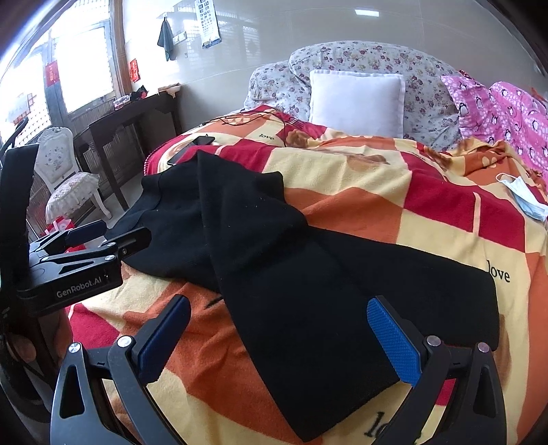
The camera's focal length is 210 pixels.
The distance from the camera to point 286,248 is 224 mm.
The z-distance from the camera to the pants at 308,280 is 196 mm.
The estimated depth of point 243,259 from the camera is 213 mm.
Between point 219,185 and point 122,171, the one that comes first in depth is point 219,185.
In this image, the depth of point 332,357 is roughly 146 mm.
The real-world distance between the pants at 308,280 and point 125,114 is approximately 1757 mm.
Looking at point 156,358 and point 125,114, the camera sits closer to point 156,358.
